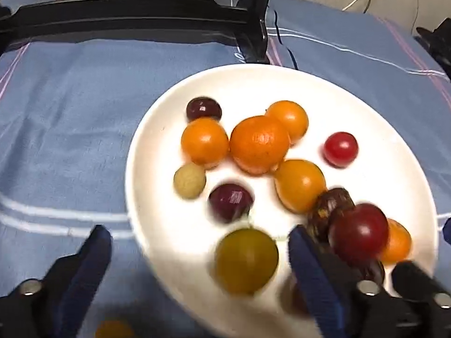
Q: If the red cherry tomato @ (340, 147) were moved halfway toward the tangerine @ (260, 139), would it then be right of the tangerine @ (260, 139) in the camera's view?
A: yes
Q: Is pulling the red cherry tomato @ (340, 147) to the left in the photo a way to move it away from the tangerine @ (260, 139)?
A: no
